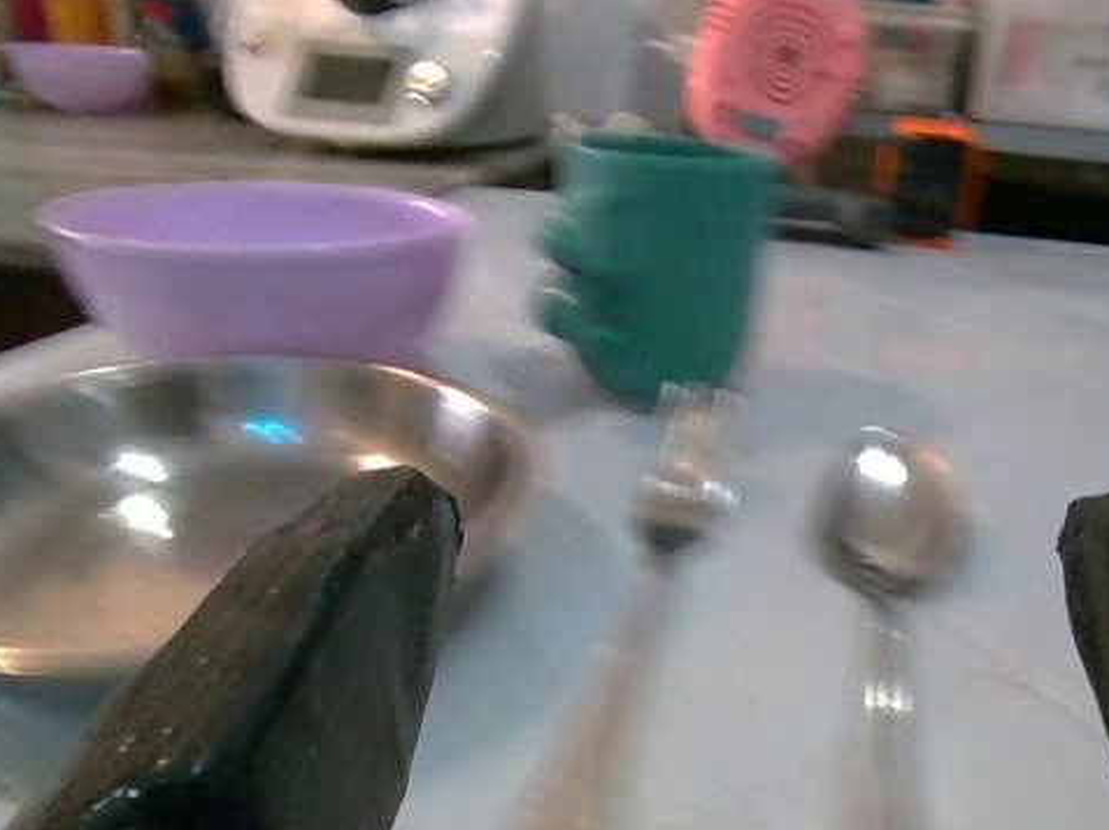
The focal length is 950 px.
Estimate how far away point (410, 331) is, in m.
0.325
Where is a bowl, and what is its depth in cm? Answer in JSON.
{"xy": [198, 268], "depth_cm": 27.9}
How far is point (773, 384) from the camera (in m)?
0.398
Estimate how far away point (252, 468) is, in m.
0.278
